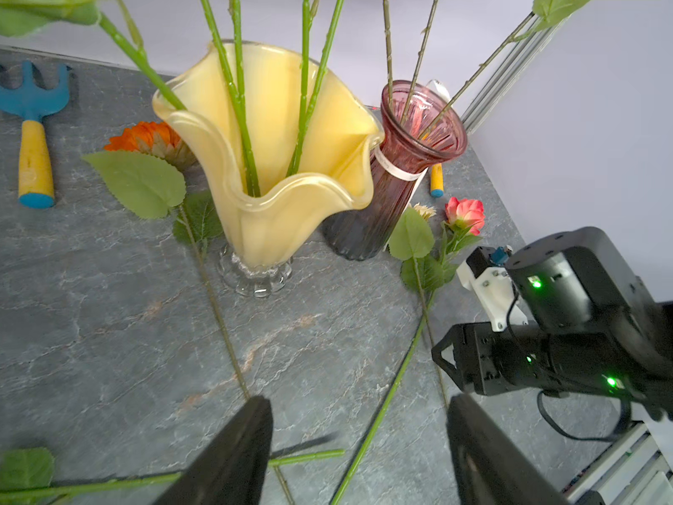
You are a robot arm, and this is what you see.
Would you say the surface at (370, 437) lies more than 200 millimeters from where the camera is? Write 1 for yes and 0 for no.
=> 1
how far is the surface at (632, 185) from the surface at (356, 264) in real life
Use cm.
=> About 49.8 centimeters, straight-line.
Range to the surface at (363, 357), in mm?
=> The depth is 370 millimeters.
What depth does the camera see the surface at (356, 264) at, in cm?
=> Depth: 43.0 centimeters.
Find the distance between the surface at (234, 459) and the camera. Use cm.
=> Approximately 7.6 centimeters.
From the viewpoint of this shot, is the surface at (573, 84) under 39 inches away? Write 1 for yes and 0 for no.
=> 1
